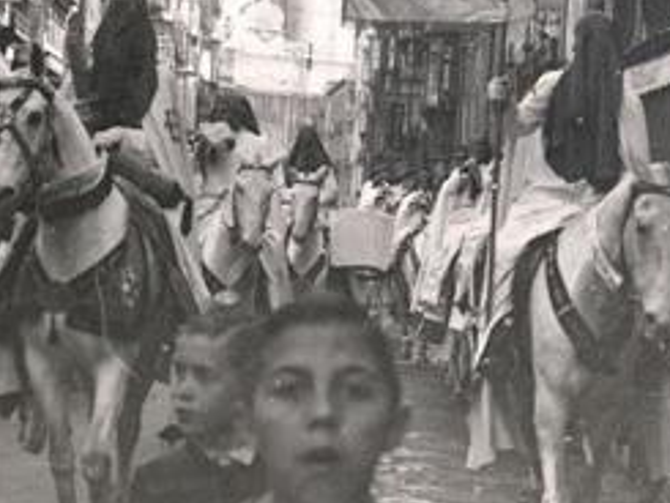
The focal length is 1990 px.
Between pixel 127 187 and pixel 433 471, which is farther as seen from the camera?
pixel 433 471

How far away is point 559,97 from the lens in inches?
303

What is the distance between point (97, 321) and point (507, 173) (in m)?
2.21

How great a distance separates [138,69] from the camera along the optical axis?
26.7 feet

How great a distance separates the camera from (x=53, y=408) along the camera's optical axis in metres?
7.52

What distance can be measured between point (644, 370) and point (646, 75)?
1226cm

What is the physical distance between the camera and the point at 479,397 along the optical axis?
803cm

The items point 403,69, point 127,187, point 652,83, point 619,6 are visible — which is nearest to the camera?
point 127,187

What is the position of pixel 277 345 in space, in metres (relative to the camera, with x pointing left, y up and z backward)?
(0.08, -0.13, -2.69)

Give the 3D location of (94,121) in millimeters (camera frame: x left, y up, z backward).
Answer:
(1001, 540, -8229)

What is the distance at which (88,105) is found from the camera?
26.7 ft

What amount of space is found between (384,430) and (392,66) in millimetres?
56214

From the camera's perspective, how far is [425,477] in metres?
11.0

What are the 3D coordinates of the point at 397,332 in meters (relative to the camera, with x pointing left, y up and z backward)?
(-0.69, -0.89, -22.03)

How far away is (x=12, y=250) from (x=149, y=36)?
1110mm

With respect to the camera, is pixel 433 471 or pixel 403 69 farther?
pixel 403 69

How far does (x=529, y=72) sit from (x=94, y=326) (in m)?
3.50

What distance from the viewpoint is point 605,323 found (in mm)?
7276

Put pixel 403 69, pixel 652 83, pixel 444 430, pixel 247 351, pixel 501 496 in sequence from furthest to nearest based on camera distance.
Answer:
pixel 403 69
pixel 652 83
pixel 444 430
pixel 501 496
pixel 247 351

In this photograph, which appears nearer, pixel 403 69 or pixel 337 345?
pixel 337 345

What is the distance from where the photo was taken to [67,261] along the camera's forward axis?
7.47 m

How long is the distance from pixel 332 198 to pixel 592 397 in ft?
25.9

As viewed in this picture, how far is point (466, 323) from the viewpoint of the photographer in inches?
416
